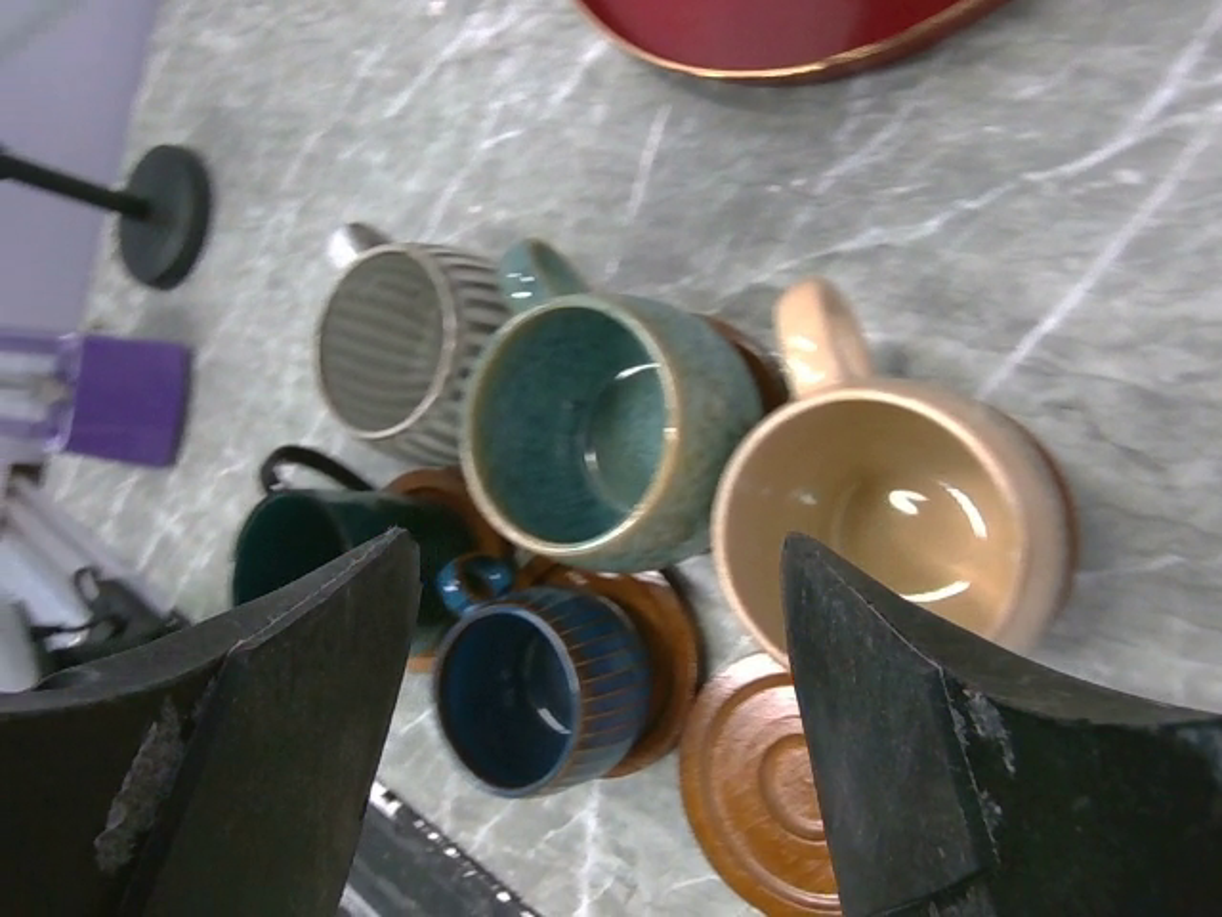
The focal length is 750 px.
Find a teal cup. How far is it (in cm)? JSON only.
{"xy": [608, 409], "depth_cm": 34.0}
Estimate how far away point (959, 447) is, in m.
0.20
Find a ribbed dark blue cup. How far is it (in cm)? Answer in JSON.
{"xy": [541, 682], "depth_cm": 35.5}
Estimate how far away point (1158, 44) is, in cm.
26.2
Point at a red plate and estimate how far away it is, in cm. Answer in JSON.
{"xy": [722, 39], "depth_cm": 34.1}
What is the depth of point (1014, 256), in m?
0.28
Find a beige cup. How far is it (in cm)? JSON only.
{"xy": [913, 478], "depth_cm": 28.1}
